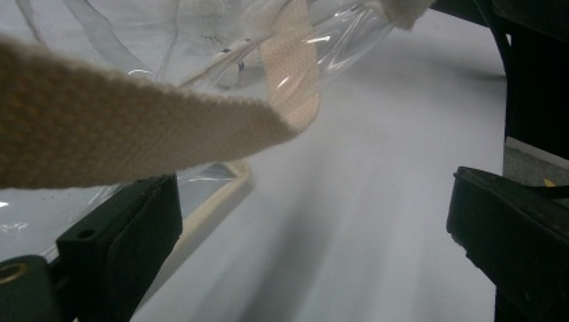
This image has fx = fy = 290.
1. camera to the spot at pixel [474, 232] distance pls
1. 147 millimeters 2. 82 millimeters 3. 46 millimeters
2
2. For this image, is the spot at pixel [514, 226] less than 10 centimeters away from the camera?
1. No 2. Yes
2
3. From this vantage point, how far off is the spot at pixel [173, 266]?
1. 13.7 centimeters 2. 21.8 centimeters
1
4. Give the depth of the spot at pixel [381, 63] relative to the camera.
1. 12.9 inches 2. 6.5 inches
1
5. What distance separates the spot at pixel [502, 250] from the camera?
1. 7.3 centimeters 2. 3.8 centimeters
1
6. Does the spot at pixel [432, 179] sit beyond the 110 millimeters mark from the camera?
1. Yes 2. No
1
